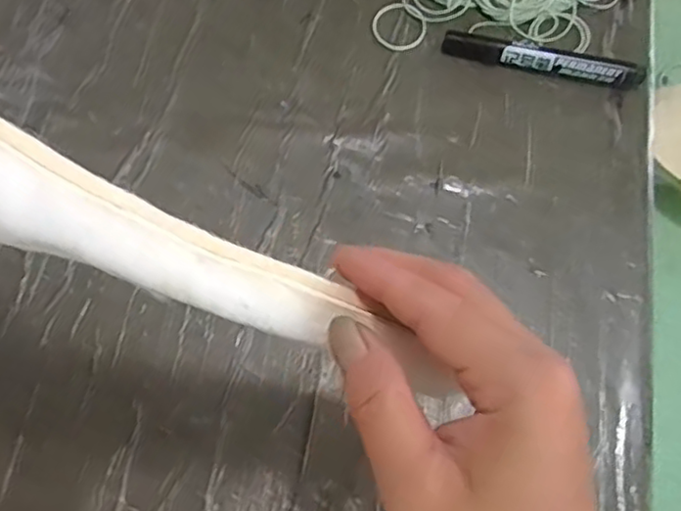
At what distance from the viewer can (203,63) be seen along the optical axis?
49.7 cm

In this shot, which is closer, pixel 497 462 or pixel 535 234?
pixel 497 462

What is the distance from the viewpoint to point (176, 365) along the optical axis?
412 mm

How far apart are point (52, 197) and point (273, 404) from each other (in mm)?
245

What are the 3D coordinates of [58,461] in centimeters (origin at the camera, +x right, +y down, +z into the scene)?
(-16.4, 12.0, 39.0)

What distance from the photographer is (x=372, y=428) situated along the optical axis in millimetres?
213

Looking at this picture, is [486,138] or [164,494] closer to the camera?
[164,494]

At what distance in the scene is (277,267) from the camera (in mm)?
233

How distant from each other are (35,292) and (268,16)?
0.263 metres

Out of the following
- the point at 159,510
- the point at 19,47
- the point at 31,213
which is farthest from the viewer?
the point at 19,47

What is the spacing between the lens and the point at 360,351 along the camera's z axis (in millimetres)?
225

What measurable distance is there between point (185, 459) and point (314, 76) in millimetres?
280

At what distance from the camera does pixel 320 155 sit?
0.471 meters

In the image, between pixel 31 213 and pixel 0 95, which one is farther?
pixel 0 95

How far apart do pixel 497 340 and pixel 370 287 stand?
0.159ft

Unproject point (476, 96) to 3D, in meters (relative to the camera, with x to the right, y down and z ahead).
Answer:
(0.099, -0.115, 0.486)

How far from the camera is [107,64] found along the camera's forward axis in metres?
0.496

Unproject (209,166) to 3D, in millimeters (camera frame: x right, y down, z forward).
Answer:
(-91, -62, 467)

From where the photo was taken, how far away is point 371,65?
0.498 meters

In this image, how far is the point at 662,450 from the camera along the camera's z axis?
1.497 ft

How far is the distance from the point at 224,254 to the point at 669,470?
373 millimetres

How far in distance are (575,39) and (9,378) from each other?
45.2 cm

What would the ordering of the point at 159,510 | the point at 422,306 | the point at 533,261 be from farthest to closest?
1. the point at 533,261
2. the point at 159,510
3. the point at 422,306
